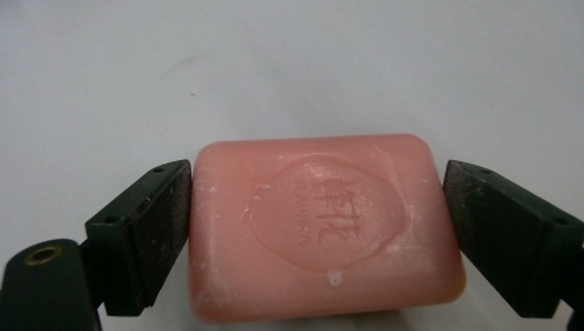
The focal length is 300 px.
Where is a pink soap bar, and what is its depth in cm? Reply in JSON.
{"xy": [322, 239], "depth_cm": 7.9}
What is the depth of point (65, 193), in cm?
11.4
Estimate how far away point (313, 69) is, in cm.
14.6
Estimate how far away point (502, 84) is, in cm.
14.8
